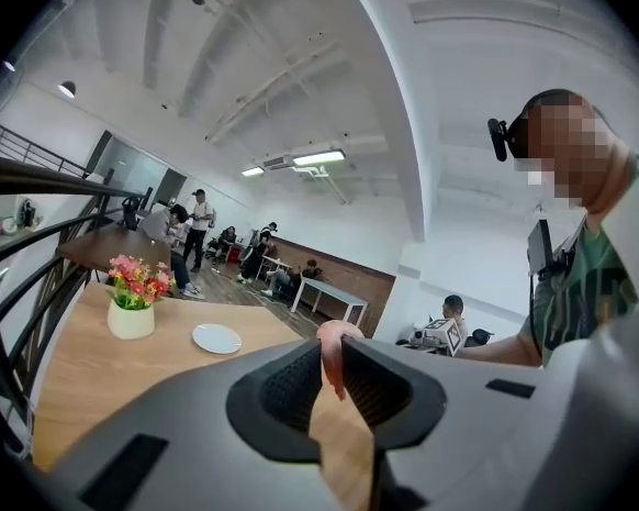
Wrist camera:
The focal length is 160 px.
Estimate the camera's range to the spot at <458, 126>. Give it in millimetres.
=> 1459 millimetres.
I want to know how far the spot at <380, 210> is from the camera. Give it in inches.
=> 140.0 inches.
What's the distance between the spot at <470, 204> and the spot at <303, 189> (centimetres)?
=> 443.2 centimetres.
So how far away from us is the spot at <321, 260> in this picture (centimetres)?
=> 420.0 centimetres.
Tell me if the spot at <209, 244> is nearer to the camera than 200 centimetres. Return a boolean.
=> False
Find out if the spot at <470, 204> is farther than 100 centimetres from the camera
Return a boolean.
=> True
